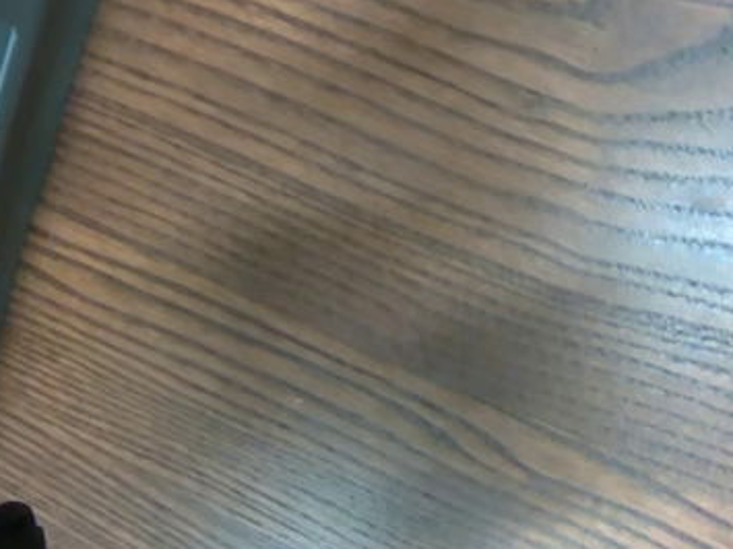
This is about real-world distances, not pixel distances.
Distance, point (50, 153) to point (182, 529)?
roughly 5.1 inches
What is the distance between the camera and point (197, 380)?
roughly 8.5 inches
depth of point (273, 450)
roughly 8.4 inches
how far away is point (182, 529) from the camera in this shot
roughly 8.8 inches
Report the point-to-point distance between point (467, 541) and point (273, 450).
roughly 2.7 inches
